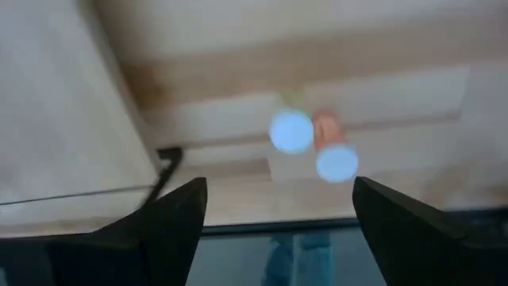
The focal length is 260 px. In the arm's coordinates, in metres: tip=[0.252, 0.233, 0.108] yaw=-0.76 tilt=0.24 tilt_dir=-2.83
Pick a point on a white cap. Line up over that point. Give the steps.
White cap: at (291, 128)
Where the gripper would land: (284, 125)
Error right in the image ~ 0.004 m
Error up in the image ~ -0.002 m
Image right, in the arm's axes = (cos(yaw), sin(yaw)) = (cos(-0.76), sin(-0.76)) = (0.725, -0.689)
Image up, in the arm's axes = (-sin(yaw), cos(yaw)) = (0.689, 0.725)
Move = error right * image right + error up * image up = 0.004 * (0.725, -0.689) + (-0.002) * (0.689, 0.725) = (0.002, -0.004) m
New position = tip + move = (0.252, 0.233) + (0.002, -0.004) = (0.254, 0.229) m
Distance to move = sqrt(0.002**2 + (-0.004)**2) = 0.004 m
Lined up to begin with (within 0.02 m)? 0.004 < 0.02, so yes
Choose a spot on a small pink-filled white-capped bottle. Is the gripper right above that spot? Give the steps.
Small pink-filled white-capped bottle: at (337, 156)
Where the gripper would land: (284, 125)
Error right in the image ~ 0.034 m
Error up in the image ~ -0.016 m
Image right, in the arm's axes = (cos(yaw), sin(yaw)) = (cos(-0.76), sin(-0.76)) = (0.725, -0.689)
Image up, in the arm's axes = (-sin(yaw), cos(yaw)) = (0.689, 0.725)
Move = error right * image right + error up * image up = 0.034 * (0.725, -0.689) + (-0.016) * (0.689, 0.725) = (0.014, -0.035) m
New position = tip + move = (0.252, 0.233) + (0.014, -0.035) = (0.266, 0.198) m
Distance to move = sqrt(0.014**2 + (-0.035)**2) = 0.038 m
Lined up (within 0.02 m)? 0.038 >= 0.02, so no
